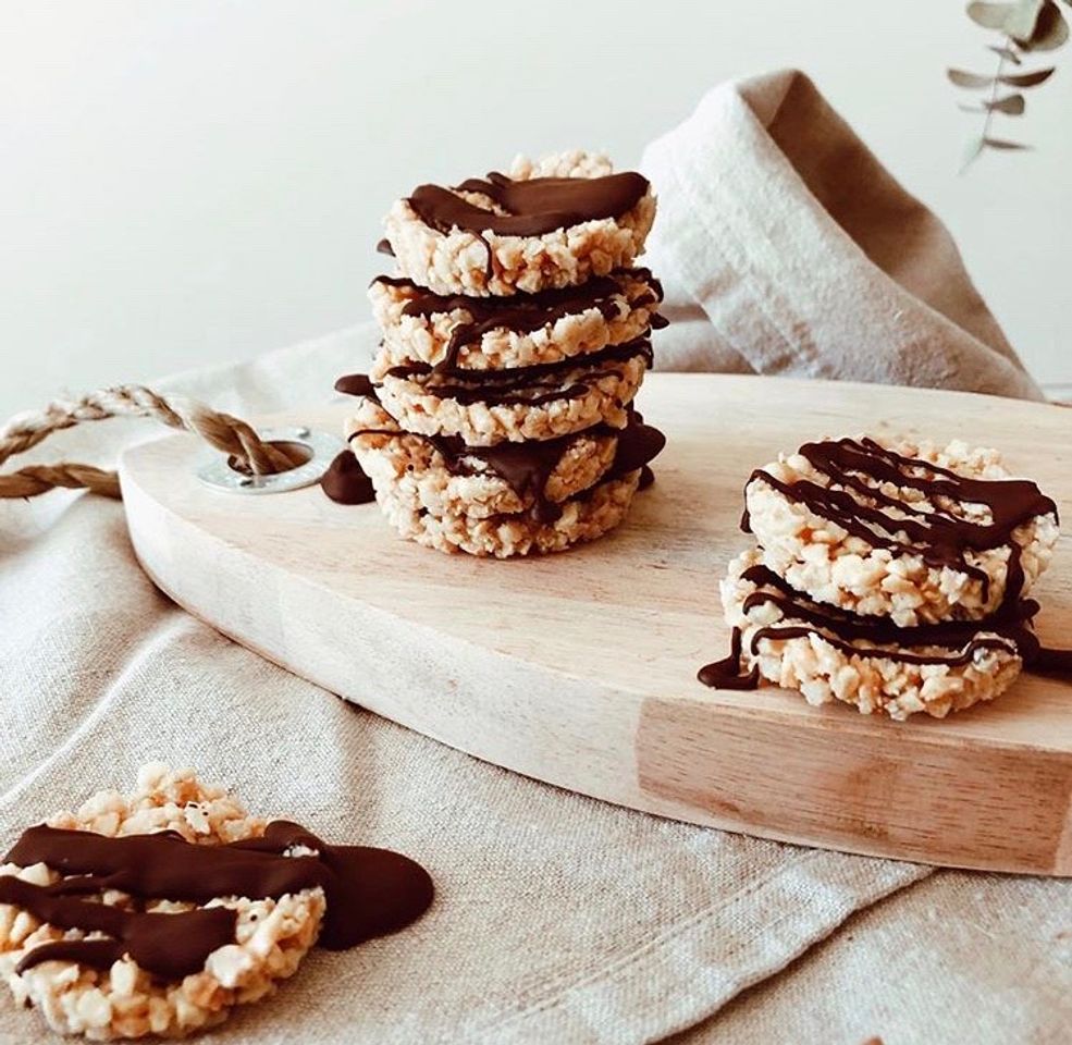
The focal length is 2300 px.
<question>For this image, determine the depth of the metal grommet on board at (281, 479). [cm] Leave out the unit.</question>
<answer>55</answer>
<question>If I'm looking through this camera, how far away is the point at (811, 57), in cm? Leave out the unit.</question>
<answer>79</answer>
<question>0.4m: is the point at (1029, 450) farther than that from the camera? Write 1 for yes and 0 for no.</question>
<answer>1</answer>
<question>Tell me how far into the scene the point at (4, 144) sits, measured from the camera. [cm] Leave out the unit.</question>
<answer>78</answer>
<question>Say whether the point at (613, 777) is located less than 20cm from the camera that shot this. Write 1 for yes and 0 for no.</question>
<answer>0</answer>
